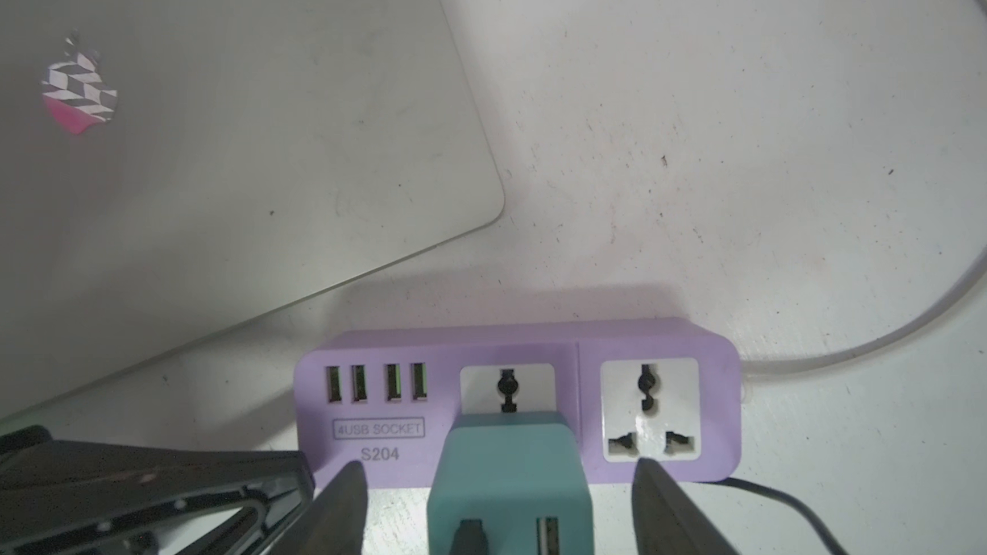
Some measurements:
[request] Depth estimate for the teal charger, please. (in inches) Digits only.
[reply] 3.7
[request] What move in the plane perpendicular to the gripper's axis makes the tool tip face the teal charger head-on? (in inches)
[reply] right by 0.4 and down by 0.0
